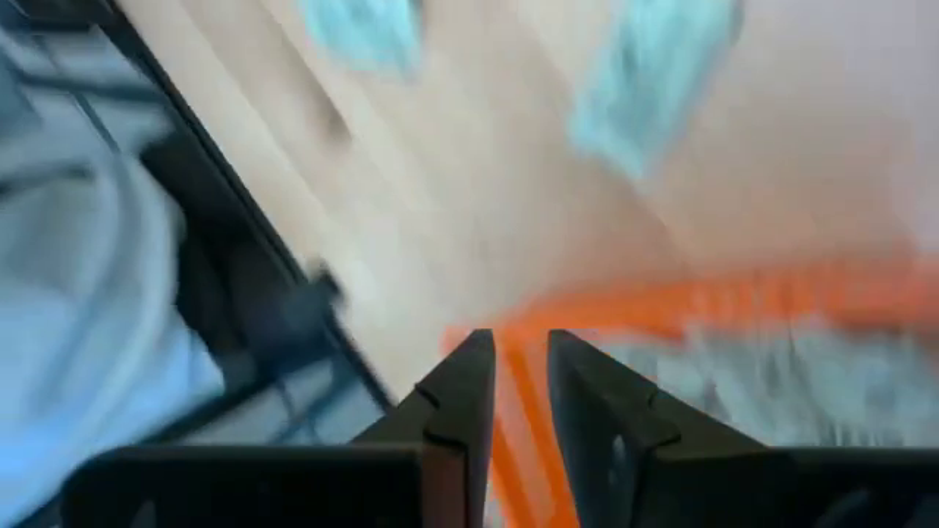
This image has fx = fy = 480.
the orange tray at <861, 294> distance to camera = 14.6 centimetres
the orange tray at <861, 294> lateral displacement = 11.0 centimetres to the right
